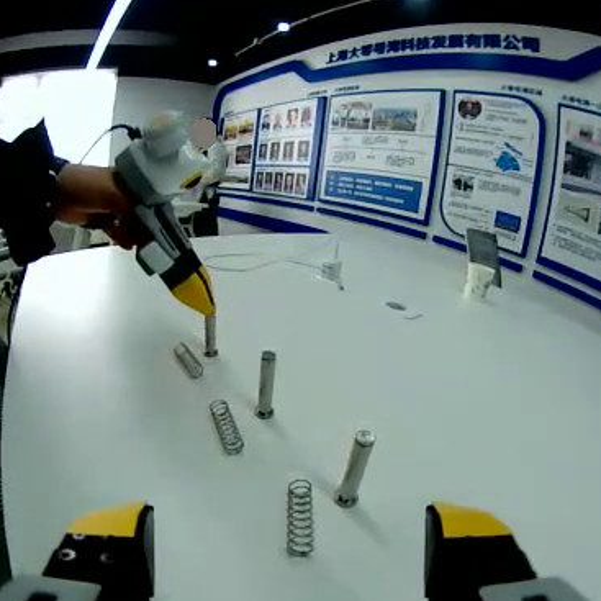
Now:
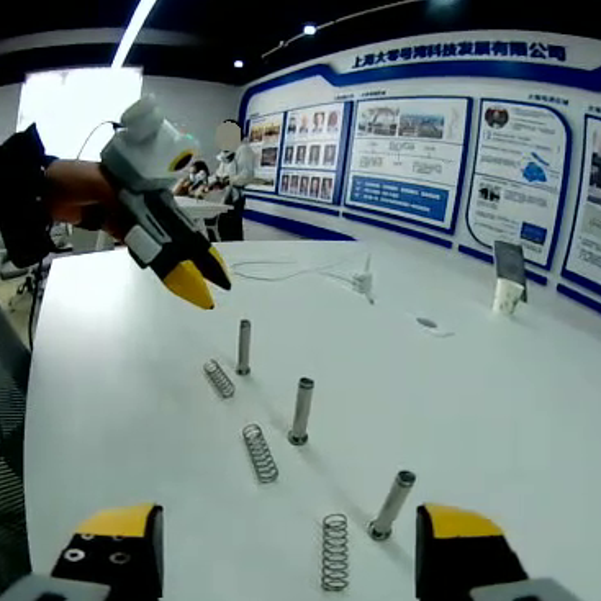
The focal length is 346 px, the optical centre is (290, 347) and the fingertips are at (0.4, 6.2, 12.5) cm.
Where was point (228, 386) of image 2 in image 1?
[197, 367]
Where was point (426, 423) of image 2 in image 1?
[393, 397]
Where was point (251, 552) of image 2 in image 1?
[218, 520]
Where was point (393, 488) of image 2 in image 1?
[354, 451]
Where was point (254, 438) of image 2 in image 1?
[221, 412]
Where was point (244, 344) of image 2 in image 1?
[211, 327]
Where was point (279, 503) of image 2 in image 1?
[245, 473]
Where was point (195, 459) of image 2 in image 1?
[165, 435]
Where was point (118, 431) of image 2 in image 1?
[92, 414]
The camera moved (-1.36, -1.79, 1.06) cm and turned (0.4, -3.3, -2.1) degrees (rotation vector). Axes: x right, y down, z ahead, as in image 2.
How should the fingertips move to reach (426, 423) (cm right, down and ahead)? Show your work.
Same point in image 1: (393, 397)
Lens distortion: too large to triangulate
Depth by eye ~ 32.1 cm
Right of the camera ~ 13.6 cm
Down from the camera ~ 7.6 cm
Offset = (right, down, depth) - fingertips = (13.6, 7.6, 32.1) - (0.4, 6.2, 12.5) = (13.2, 1.4, 19.6) cm
Between the fingers? no
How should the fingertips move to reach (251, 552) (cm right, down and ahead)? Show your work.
Same point in image 1: (218, 520)
Lens distortion: too large to triangulate
Depth by eye ~ 18.3 cm
Right of the camera ~ -2.4 cm
Down from the camera ~ 12.5 cm
Offset = (right, down, depth) - fingertips = (-2.4, 12.5, 18.3) - (0.4, 6.2, 12.5) = (-2.8, 6.3, 5.8) cm
Between the fingers? no
